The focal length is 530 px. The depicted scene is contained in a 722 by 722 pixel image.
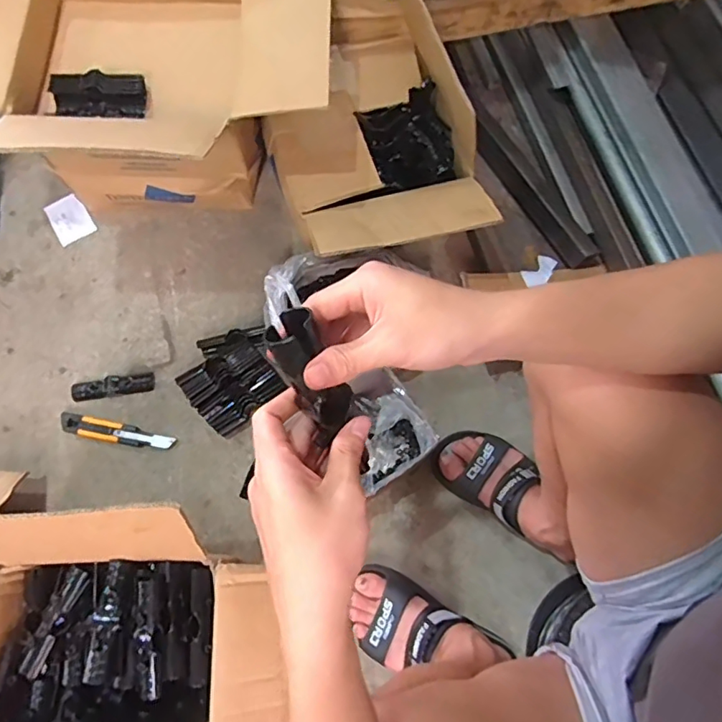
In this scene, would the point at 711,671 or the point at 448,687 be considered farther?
the point at 448,687

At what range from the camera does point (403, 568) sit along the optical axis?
77.7cm

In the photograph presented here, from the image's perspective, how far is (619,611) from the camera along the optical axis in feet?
1.744

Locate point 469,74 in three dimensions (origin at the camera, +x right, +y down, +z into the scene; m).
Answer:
(0.209, -0.554, 1.021)

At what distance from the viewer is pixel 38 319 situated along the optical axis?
91.4cm

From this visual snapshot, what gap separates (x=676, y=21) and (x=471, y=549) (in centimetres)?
101.0

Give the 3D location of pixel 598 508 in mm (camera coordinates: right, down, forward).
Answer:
(216, 134, 478)

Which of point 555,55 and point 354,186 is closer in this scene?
point 354,186

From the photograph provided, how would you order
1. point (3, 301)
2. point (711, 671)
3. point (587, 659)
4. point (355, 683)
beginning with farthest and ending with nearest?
1. point (3, 301)
2. point (587, 659)
3. point (711, 671)
4. point (355, 683)

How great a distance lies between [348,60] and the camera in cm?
89.7

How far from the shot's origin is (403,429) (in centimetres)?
81.2

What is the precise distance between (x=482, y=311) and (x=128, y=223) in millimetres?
837

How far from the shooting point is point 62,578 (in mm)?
673

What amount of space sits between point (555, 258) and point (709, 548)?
553 mm

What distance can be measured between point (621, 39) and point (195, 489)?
1.079 metres

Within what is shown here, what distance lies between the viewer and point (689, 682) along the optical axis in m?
0.361

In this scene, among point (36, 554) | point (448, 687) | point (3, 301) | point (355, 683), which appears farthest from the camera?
point (3, 301)

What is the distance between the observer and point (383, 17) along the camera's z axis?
0.861 metres

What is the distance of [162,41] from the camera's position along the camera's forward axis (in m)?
0.805

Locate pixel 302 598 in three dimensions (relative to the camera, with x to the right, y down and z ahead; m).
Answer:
(-0.033, 0.133, 0.295)

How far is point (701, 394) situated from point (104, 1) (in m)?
1.000

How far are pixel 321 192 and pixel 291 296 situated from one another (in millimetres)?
176
